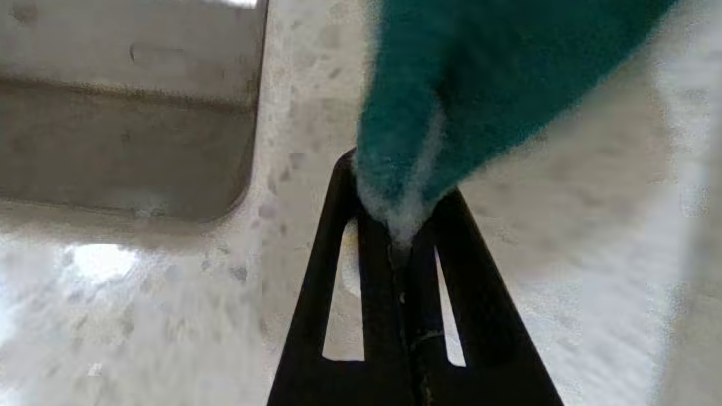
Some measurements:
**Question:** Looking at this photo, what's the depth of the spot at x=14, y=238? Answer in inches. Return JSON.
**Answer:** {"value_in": 5.6}

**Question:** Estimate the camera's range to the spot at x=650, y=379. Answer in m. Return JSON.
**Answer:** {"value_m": 0.155}

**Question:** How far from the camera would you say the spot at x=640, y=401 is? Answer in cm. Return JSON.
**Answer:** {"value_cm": 15.7}

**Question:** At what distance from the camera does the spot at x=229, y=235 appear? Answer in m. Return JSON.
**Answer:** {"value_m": 0.146}

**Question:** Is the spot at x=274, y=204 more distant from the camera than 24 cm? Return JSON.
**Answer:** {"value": false}

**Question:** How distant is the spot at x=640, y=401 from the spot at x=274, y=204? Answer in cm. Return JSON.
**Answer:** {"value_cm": 9.9}

